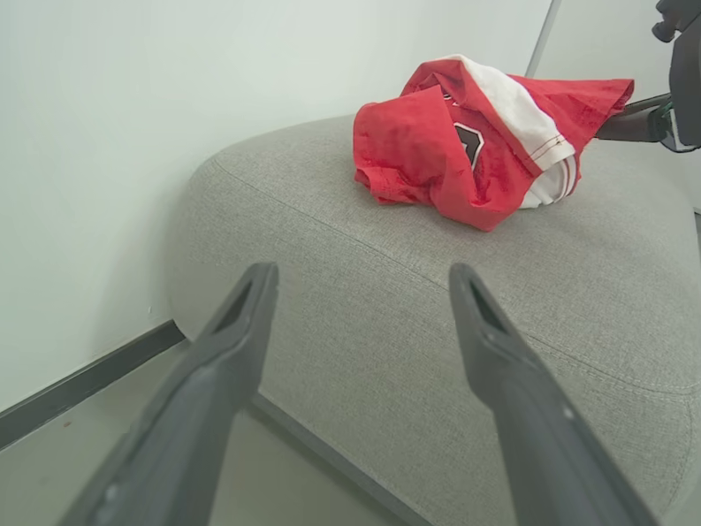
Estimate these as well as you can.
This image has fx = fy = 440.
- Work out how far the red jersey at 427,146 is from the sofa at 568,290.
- 6.4 in
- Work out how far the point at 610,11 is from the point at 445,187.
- 48.2 in
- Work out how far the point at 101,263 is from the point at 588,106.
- 20.0 in
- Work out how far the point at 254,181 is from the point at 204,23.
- 6.9 in
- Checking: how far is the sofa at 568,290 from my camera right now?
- 13.7 in
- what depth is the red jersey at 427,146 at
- 14.0 in
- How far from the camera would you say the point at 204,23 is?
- 16.8 in
